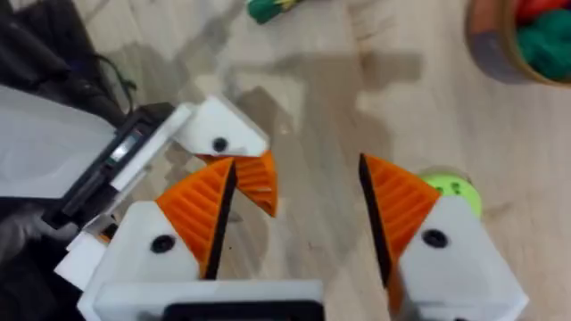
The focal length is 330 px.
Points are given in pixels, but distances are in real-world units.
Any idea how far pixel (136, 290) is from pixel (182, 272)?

1.4 centimetres

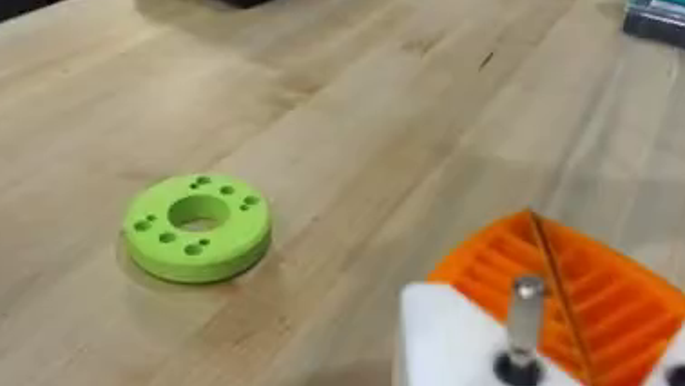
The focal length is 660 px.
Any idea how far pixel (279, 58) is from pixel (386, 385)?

38.8 centimetres

